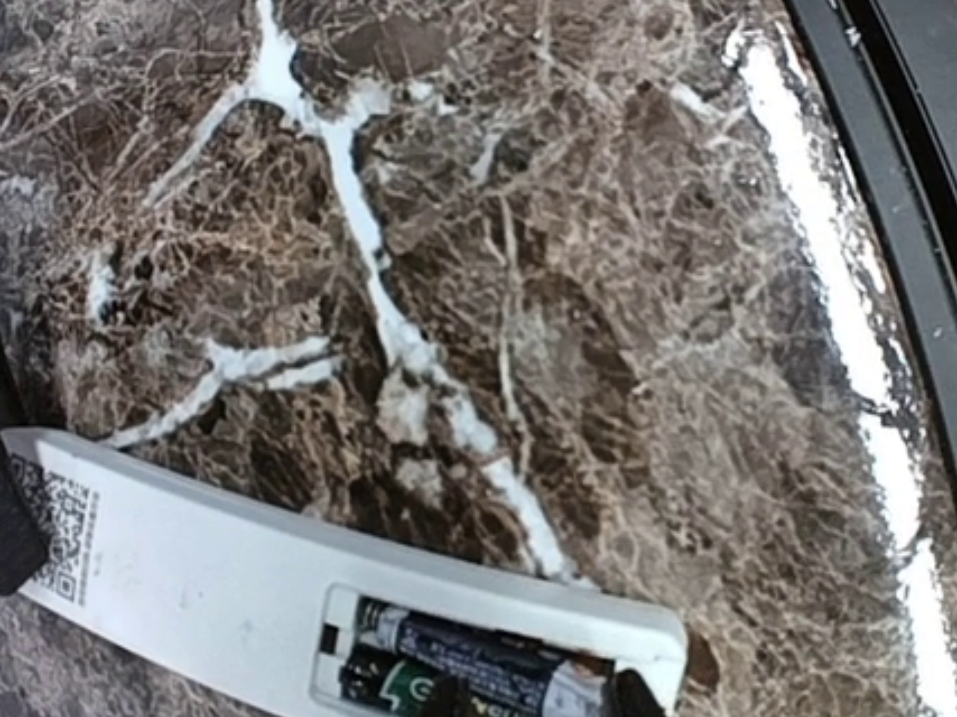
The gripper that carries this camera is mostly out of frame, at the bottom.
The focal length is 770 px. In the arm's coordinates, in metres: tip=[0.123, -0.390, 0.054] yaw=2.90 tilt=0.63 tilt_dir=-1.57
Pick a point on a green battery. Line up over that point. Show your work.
Green battery: at (393, 684)
Where the gripper would land: (563, 658)
Error right in the picture ≈ -0.029 m
Error up in the picture ≈ -0.006 m
Picture right, in the arm's axes = (cos(yaw), sin(yaw)) = (cos(2.90), sin(2.90)) = (-0.971, 0.239)
Picture up, in the arm's axes = (-sin(yaw), cos(yaw)) = (-0.239, -0.971)
Move = error right × picture right + error up × picture up = -0.029 × (-0.971, 0.239) + (-0.006) × (-0.239, -0.971) = (0.030, -0.001) m
New position = tip + move = (0.123, -0.390) + (0.030, -0.001) = (0.153, -0.391) m
Length of the move = √(0.030² + (-0.001)²) = 0.030 m
Lined up to begin with (within 0.02 m)? 0.030 ≥ 0.02, so no
